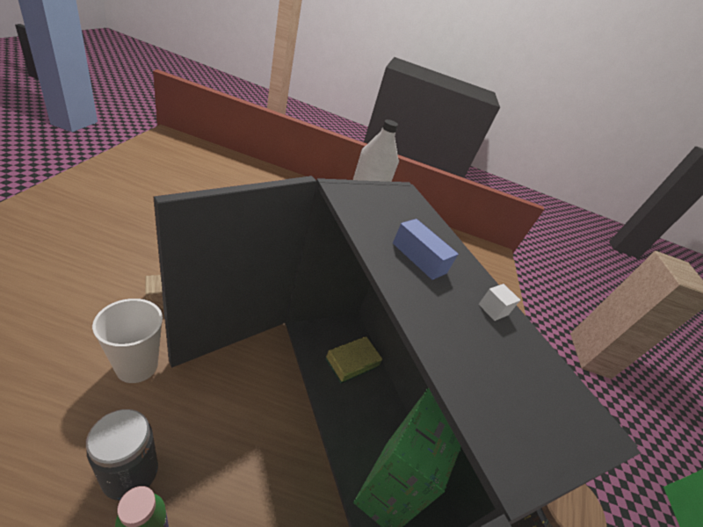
Looking through the camera, the bottle located at <141, 509> is about 34.5 centimeters away.
In this image, the depth of the block located at <424, 249> is roughly 41.4 centimeters.
Seen from the camera, the cup located at <129, 329> lies further off than the surface at <123, 493> by about 13.0 centimeters.
Of the surface at <300, 165> and the jar located at <122, 452>, the one with the larger depth is the surface at <300, 165>.
The estimated depth of the surface at <553, 351> from the camera is 38.1 centimeters.
By my estimate, the surface at <209, 435> is 53.4 centimeters from the camera.
The surface at <381, 357> sits 67.3 centimeters from the camera.
